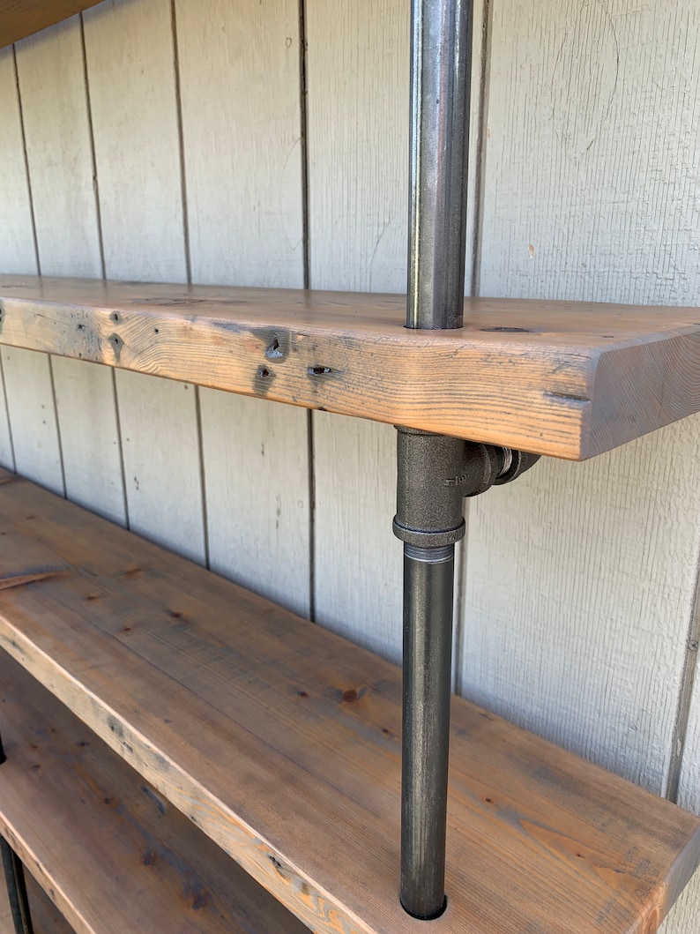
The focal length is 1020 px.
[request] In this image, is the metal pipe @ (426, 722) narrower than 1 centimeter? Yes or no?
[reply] no
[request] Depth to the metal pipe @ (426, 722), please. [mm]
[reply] 637 millimeters
